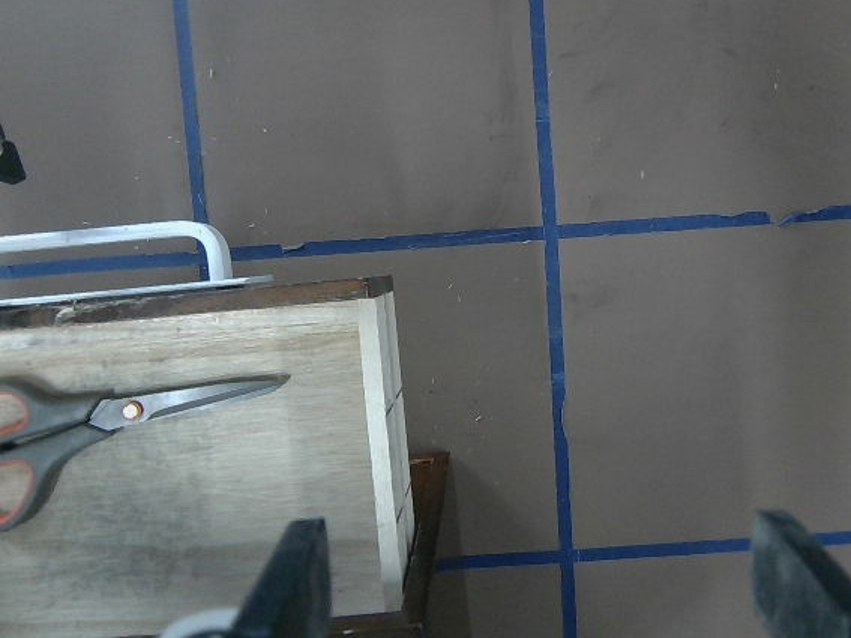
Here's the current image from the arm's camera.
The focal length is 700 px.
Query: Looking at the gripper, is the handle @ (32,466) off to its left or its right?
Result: left
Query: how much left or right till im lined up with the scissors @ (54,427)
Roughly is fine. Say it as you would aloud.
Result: left twenty-four centimetres
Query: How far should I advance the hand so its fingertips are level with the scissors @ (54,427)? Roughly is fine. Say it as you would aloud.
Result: twenty centimetres
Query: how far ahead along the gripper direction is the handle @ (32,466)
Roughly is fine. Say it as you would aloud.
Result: twenty centimetres
